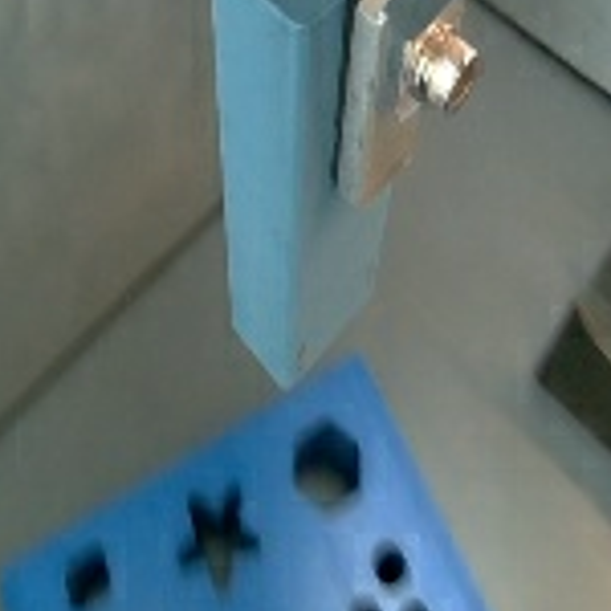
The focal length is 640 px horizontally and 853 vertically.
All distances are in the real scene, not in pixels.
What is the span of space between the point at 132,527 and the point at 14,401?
13.4 centimetres

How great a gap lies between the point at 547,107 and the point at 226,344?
34.0 cm

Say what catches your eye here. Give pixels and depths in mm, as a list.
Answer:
- long blue-grey rectangular bar [291, 148]: 129 mm

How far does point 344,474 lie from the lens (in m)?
0.416

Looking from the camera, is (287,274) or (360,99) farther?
(287,274)

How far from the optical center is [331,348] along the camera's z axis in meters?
0.468

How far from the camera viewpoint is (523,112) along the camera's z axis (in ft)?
1.900

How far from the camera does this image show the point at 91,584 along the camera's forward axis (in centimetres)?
36.9

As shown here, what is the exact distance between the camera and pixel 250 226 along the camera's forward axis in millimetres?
158

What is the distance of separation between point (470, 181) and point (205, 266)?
229mm

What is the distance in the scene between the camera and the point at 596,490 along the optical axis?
433 millimetres

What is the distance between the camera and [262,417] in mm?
387

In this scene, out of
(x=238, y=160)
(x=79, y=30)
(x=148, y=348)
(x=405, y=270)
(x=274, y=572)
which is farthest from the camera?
(x=405, y=270)

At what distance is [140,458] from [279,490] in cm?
11.0

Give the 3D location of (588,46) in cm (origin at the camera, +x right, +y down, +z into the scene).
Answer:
(26.4, -18.2, 59.3)

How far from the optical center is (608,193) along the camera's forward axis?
54.3 centimetres

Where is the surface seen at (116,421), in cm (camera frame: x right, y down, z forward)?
(-13.0, 5.9, 43.6)

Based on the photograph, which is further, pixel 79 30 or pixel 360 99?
pixel 79 30
